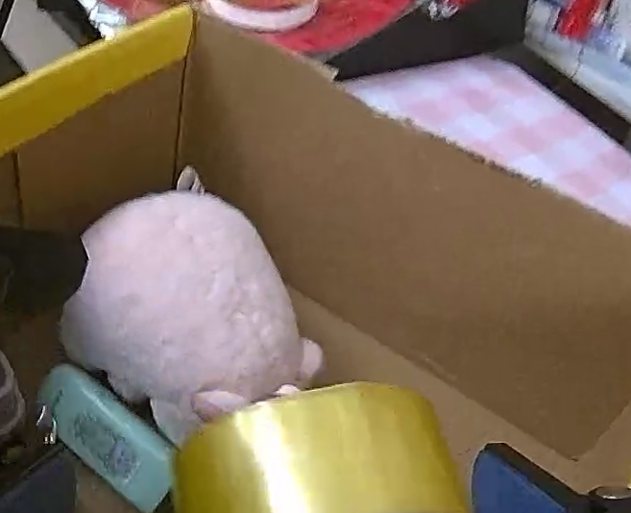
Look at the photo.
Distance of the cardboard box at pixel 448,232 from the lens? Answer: 10.6 in, roughly.
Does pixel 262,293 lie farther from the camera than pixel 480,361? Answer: No
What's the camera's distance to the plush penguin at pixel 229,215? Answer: I can't see the plush penguin here.
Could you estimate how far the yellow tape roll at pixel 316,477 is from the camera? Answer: 7.3 in.
